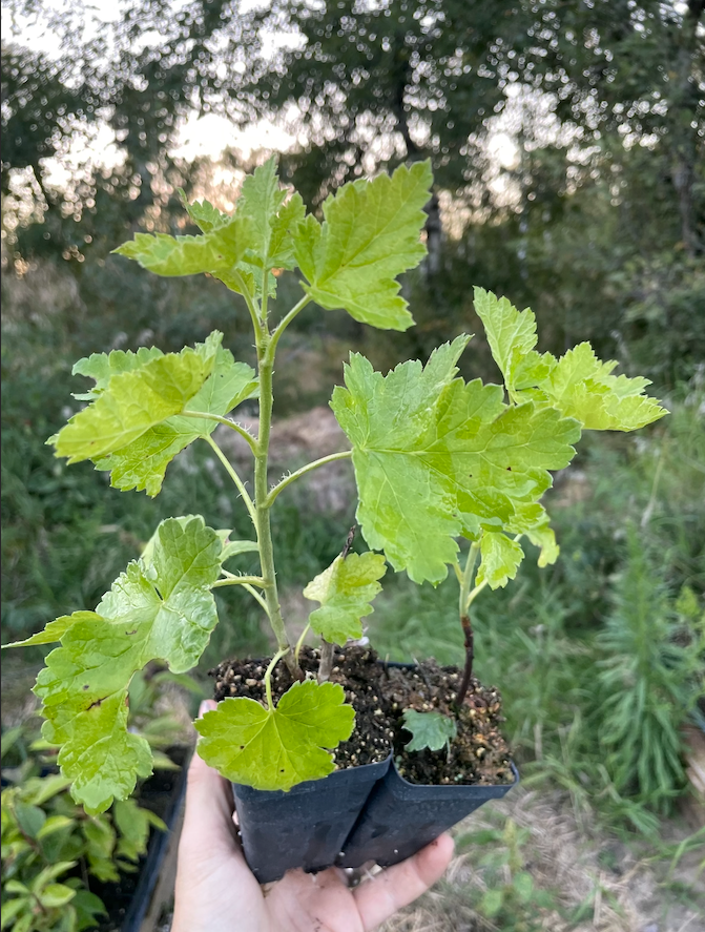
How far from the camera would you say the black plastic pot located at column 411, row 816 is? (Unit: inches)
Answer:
The depth is 12.4 inches.
